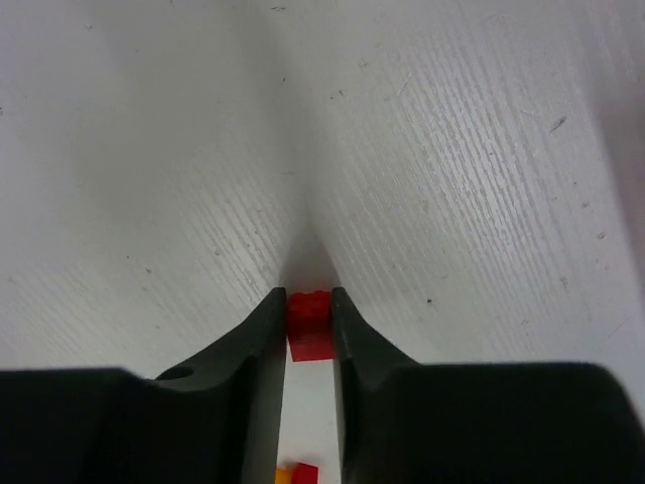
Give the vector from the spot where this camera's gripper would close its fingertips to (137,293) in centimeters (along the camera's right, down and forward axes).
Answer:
(-6.9, 0.0, 0.8)

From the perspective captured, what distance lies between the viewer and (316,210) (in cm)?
13.9

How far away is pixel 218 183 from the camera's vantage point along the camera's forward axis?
0.137 m

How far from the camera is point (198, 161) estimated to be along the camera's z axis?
0.442 ft

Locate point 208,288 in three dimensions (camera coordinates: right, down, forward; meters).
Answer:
(-0.045, 0.017, 0.154)

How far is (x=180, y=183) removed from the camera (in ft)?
0.452

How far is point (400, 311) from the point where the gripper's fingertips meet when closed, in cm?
3.5

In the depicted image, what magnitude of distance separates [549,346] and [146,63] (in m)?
0.176

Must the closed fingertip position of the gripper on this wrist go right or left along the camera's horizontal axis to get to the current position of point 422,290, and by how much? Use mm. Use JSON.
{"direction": "right", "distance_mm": 42}

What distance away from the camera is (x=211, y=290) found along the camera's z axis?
155 mm

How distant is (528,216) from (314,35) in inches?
3.58

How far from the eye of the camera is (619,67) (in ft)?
0.379

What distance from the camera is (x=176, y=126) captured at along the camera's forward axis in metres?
0.130

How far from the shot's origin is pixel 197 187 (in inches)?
5.44

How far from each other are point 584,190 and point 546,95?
35 millimetres

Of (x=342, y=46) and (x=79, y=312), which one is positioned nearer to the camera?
(x=342, y=46)

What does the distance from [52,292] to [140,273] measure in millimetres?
40

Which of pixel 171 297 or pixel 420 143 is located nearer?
pixel 420 143

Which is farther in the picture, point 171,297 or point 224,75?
point 171,297

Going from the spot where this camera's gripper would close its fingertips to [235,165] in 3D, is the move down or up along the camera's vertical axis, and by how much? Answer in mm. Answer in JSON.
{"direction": "up", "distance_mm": 46}

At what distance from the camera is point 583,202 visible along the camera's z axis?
132mm

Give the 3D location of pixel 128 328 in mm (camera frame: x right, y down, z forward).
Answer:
(-81, 35, 164)

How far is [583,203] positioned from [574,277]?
0.028 meters

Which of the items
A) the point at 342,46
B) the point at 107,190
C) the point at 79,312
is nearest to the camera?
the point at 342,46

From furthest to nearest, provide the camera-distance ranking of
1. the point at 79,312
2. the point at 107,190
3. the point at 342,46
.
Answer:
the point at 79,312 > the point at 107,190 > the point at 342,46

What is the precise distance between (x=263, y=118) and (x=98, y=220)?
0.073 meters

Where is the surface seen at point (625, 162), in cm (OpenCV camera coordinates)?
(9.6, -2.6, 12.6)
